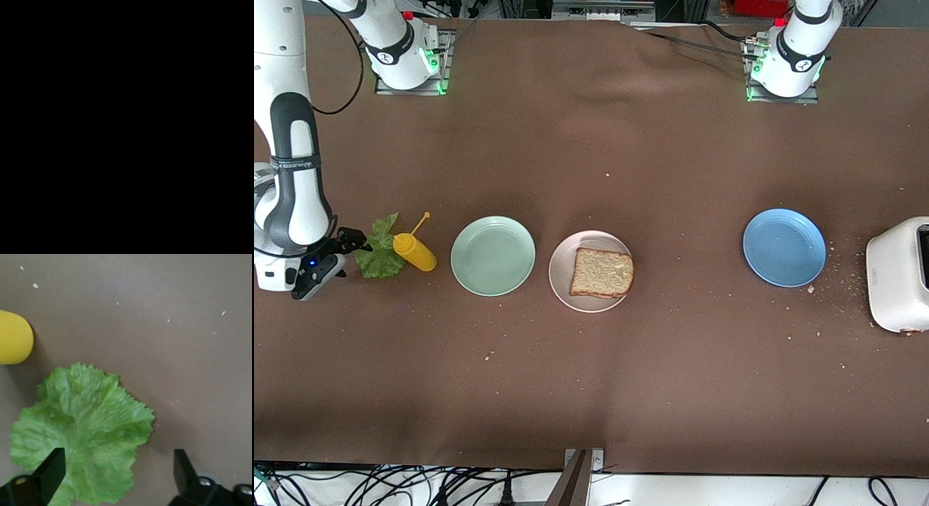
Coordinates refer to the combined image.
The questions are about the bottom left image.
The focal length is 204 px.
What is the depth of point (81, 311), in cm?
17.6
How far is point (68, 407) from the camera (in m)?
0.176
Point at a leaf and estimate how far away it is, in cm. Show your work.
Pixel: (83, 427)
Edges: (38, 397), (131, 487)
Apparent size = sqrt((131 - 38)^2 + (487 - 397)^2) = 129 px
Real size: about 11.6 cm
Distance from the camera = focal length * real size / apparent size = 204 * 11.6 / 129 = 18.3 cm
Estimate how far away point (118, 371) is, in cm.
17.2
